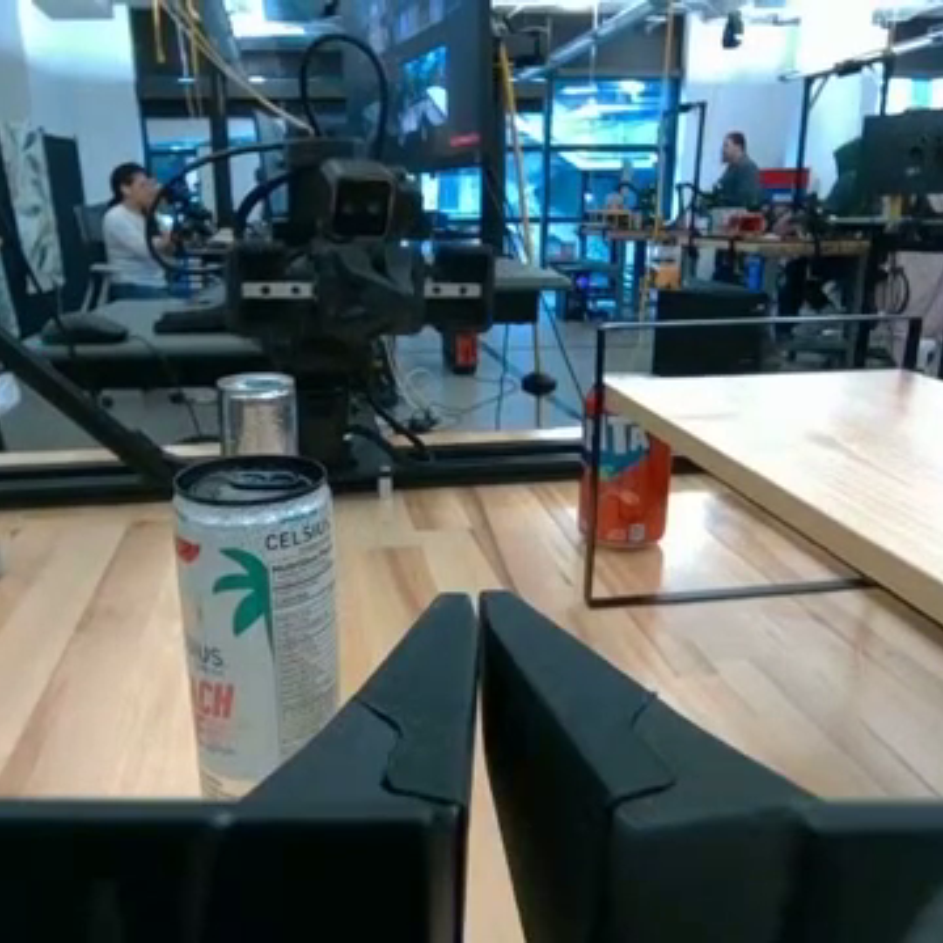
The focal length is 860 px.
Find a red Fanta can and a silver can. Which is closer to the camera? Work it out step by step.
Red Fanta can: pixel (632, 509), depth ≈ 61.9 cm
Silver can: pixel (255, 501), depth ≈ 28.4 cm
Depths: 28.4 < 61.9
Closer to the camera: silver can
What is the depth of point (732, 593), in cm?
56.5
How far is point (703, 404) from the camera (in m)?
0.449
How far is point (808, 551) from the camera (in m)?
0.632
